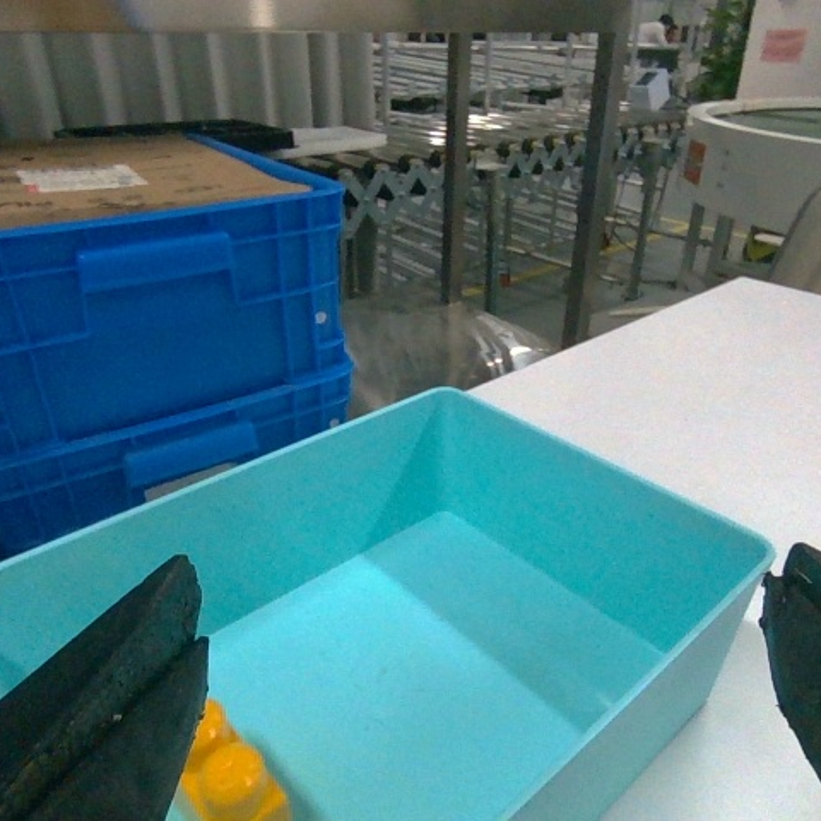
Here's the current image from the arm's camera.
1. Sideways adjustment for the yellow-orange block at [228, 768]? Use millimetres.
Left 85 mm.
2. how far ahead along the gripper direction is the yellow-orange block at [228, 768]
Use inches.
3.6 in.
